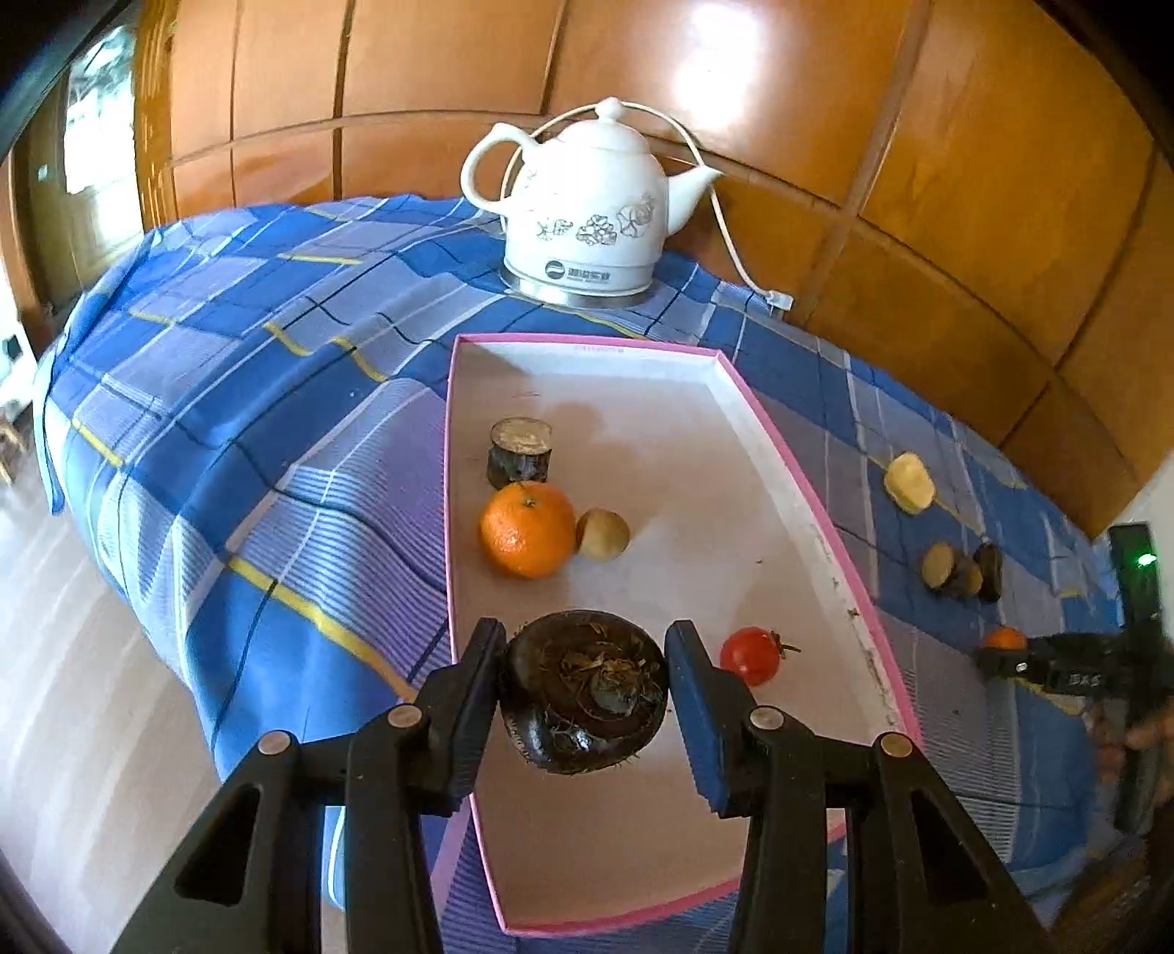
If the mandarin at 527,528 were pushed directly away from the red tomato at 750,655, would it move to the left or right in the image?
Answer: Left.
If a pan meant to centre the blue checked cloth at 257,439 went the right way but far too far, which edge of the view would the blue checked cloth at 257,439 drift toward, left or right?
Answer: Right.
